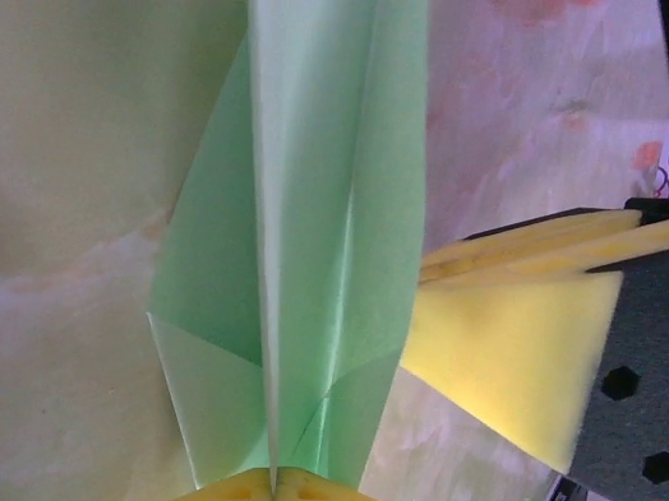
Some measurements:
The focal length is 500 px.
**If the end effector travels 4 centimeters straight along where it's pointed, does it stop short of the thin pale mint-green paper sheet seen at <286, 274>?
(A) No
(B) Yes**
A

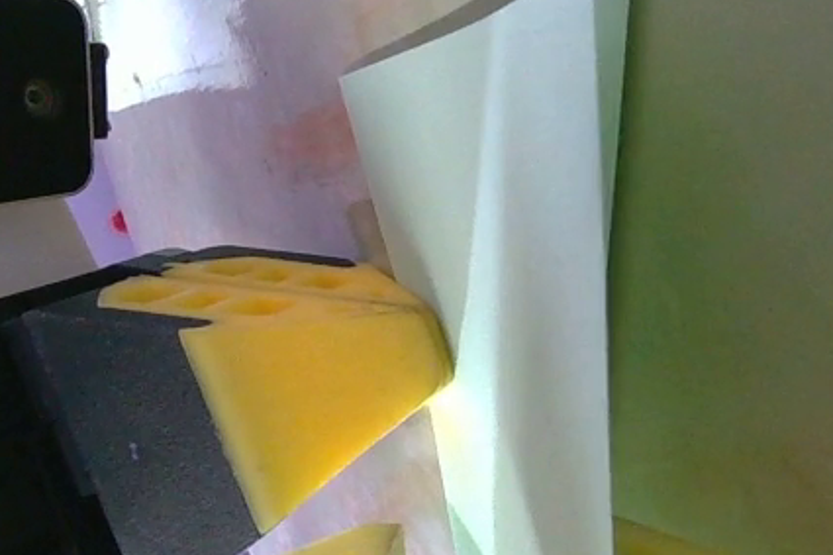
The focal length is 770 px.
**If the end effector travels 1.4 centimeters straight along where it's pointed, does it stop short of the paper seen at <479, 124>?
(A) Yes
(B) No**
A

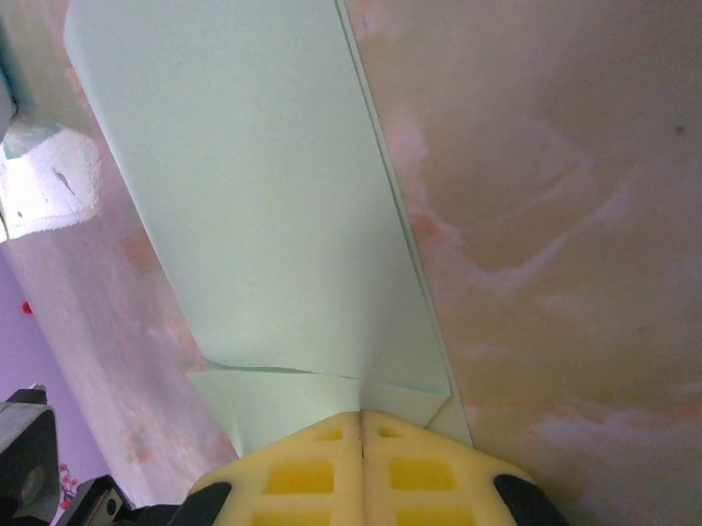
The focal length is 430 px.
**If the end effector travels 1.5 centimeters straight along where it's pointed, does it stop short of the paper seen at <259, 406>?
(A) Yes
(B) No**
A

